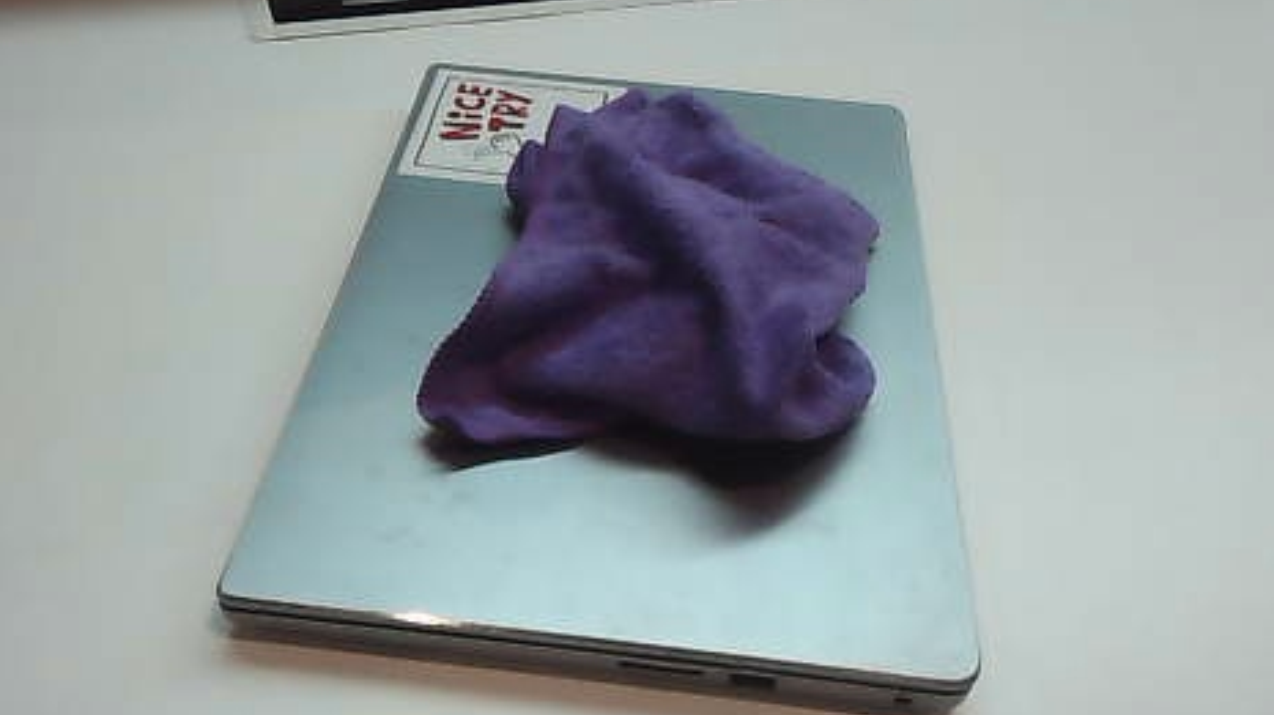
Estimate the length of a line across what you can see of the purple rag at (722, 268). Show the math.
Actual size ≈ 13.8 cm
Edges: (491, 273), (870, 266)
Size in the image = √((870 - 491)² + (273 - 266)²) = 379 px
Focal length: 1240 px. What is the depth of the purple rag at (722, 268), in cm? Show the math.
Distance from the camera = focal length · actual size / size in the image = 1240 · 13.8 / 379 = 45.2 cm
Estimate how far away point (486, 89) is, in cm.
59.7
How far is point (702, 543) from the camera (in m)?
0.394
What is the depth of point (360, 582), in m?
0.376
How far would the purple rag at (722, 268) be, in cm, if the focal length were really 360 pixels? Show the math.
Distance from the camera = focal length · actual size / size in the image = 360 · 13.8 / 379 = 13.1 cm
